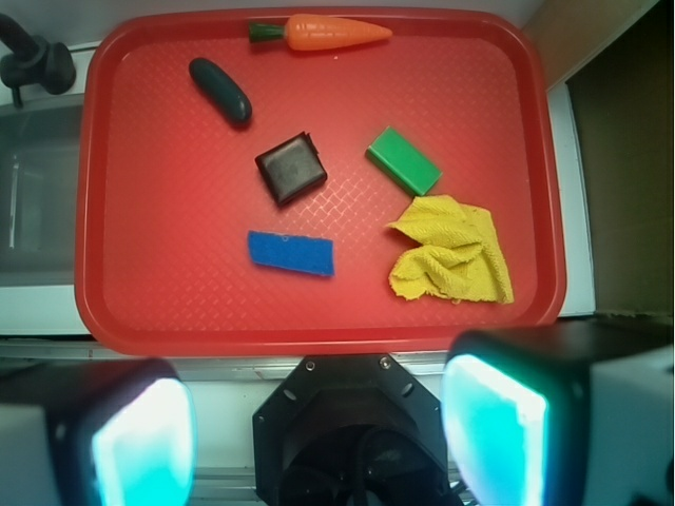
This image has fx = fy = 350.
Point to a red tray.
(158, 284)
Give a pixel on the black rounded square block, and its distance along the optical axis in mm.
(291, 167), 273 mm
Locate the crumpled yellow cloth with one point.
(450, 250)
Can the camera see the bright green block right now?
yep
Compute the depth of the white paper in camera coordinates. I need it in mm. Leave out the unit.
no white paper in this image
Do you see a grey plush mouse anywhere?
nope
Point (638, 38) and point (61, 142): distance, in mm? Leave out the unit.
490
